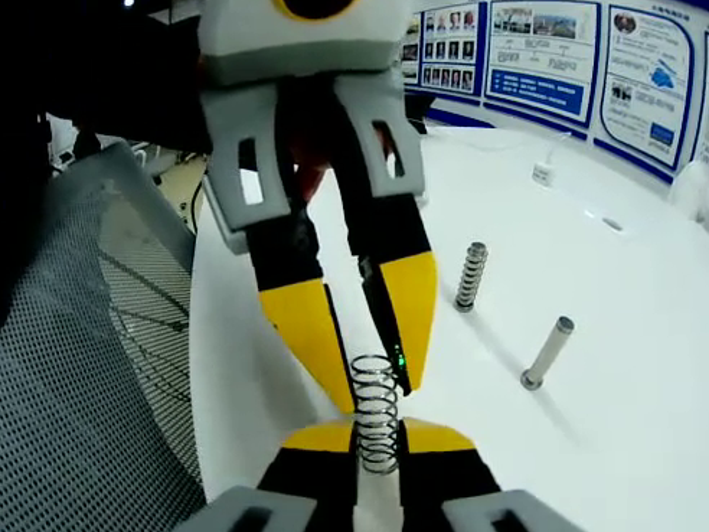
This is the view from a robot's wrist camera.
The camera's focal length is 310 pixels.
Q1. Which is nearer to us in this shot, the spot at (299, 332) or the bare pin at (548, 351)?
A1. spot at (299, 332)

Q2. Camera-to-spot at (250, 264) range? [inches]
A2. 11.3

Q3. How far back is the spot at (510, 62) relative to the spot at (496, 225), as seen by the camera? [inches]
A3. 64.8

Q4. I'm trying to figure out if the spot at (386, 172) or the spot at (580, 105) is closer to the camera. Which?
A4. spot at (386, 172)

Q5. i need the depth for the spot at (490, 447)
[inches]
A5. 5.4

